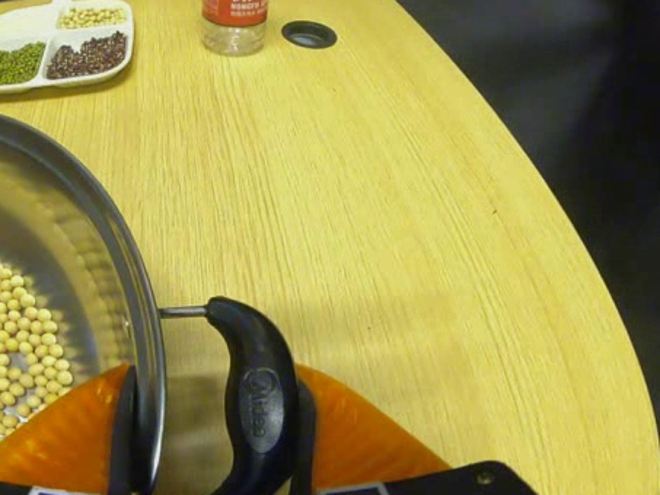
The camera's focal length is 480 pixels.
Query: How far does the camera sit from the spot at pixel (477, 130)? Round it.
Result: 38 centimetres.
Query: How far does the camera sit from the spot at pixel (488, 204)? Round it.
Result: 33 centimetres.
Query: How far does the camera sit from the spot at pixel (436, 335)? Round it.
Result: 26 centimetres.
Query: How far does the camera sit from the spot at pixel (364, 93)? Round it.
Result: 38 centimetres.
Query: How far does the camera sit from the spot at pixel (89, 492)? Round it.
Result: 7 centimetres.
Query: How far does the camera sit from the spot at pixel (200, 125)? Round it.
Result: 32 centimetres.
